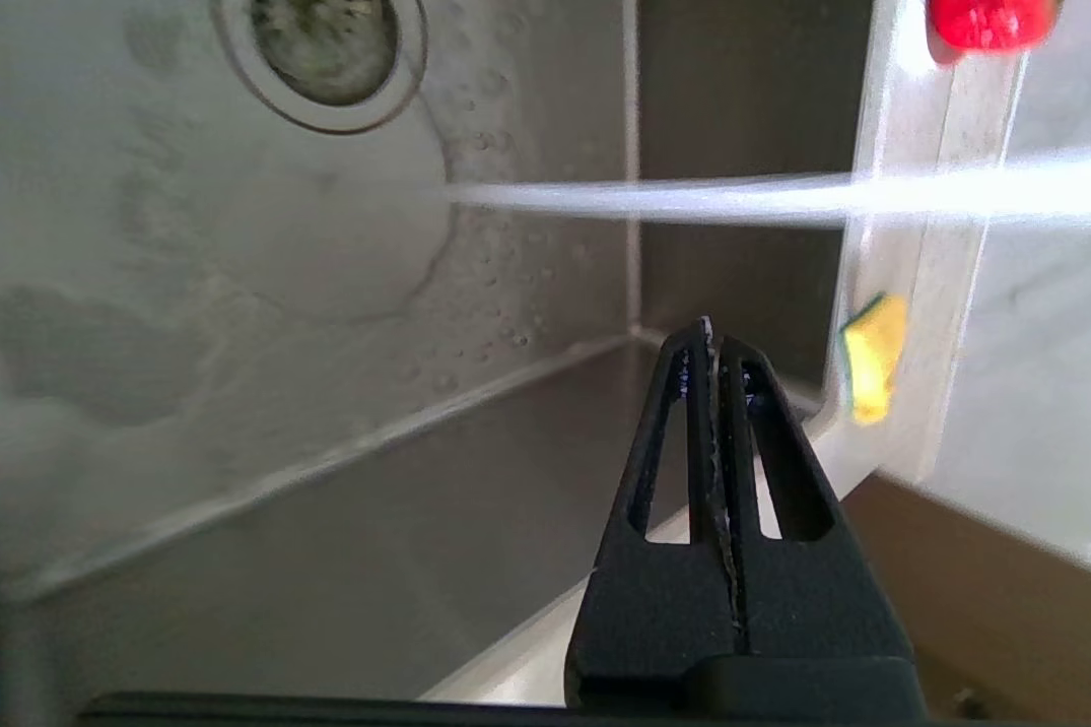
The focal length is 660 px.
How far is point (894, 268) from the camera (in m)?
0.52
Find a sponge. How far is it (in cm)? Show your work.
Pixel: (872, 356)
Endpoints: (855, 422), (877, 293)
Apparent size = √((877 - 855)² + (422 - 293)²) = 131 px
True size ≈ 10.6 cm
Distance = focal length × true size / apparent size = 660 × 10.6 / 131 = 53.4 cm
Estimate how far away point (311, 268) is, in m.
0.39
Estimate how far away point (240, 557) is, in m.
0.37
